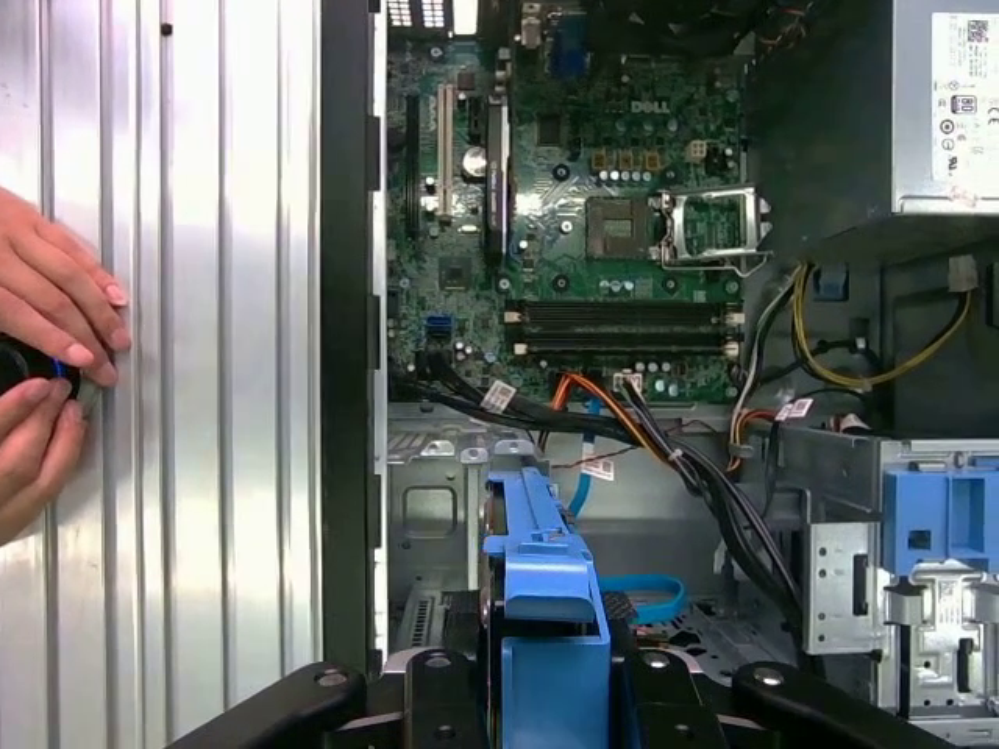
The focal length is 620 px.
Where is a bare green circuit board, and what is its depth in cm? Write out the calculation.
Position in the image: (604, 136)
Opposite edges: (560, 369), (568, 76)
Span in pixels = √((568 − 560)² + (369 − 76)²) = 293 px
True span ≈ 20.0 cm
Depth = focal length × true span / span in pixels = 620 × 20.0 / 293 = 42.3 cm
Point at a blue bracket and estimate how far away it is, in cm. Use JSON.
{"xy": [556, 678], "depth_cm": 11.9}
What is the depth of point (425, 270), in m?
0.414
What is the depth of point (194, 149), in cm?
42.6
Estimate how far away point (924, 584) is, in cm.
28.2
